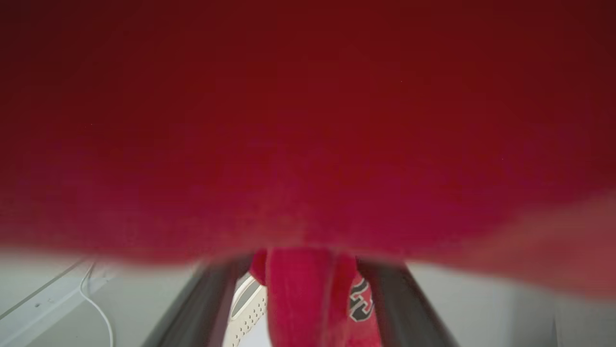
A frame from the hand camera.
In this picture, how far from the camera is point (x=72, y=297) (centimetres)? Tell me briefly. Maybe 48.5 cm.
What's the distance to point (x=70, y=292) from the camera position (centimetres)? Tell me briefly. Looks like 47.6 cm.
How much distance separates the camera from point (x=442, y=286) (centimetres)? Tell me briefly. Its depth is about 53.7 cm.
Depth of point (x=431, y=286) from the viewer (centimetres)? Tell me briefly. 53.7 cm from the camera.
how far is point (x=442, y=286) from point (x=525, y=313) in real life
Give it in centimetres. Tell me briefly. My estimate is 16.0 cm.
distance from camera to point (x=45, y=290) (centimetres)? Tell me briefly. It's roughly 44.8 cm from the lens.
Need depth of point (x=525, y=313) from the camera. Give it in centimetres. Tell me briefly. 46.1 cm or so.
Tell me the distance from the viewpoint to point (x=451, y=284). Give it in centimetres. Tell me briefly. It's 53.9 cm away.
